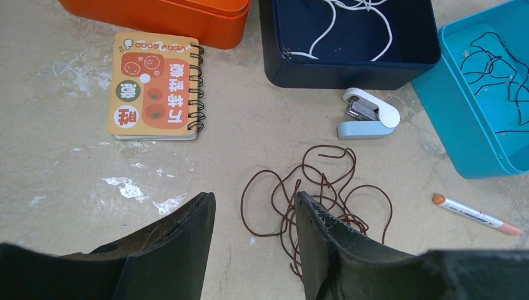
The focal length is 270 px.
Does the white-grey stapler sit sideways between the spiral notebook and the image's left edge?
No.
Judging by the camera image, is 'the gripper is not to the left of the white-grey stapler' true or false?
False.
